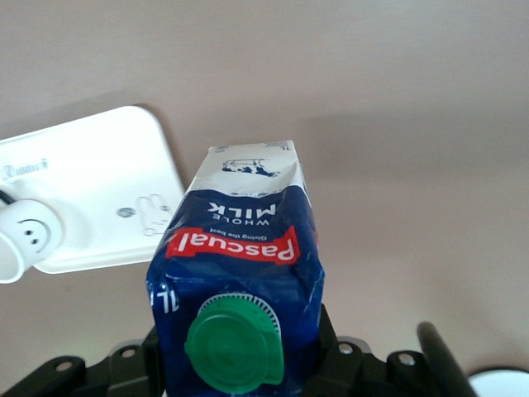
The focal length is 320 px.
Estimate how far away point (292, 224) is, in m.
0.15
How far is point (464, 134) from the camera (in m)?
0.36
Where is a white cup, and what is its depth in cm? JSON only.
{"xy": [24, 241], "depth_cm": 42.1}
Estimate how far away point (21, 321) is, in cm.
61.0
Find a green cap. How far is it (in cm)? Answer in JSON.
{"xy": [235, 343], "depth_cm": 10.8}
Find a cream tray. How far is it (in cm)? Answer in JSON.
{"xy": [99, 165], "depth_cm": 43.7}
